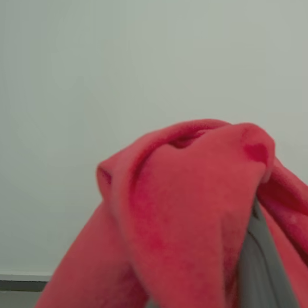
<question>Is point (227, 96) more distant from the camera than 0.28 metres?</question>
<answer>yes</answer>
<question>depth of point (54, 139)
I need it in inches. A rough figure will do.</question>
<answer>About 28 inches.</answer>
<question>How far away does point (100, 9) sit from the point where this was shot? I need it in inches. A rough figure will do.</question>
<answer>I'd estimate 24 inches.</answer>
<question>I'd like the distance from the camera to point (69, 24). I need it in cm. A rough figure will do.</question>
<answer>Looks like 63 centimetres.</answer>
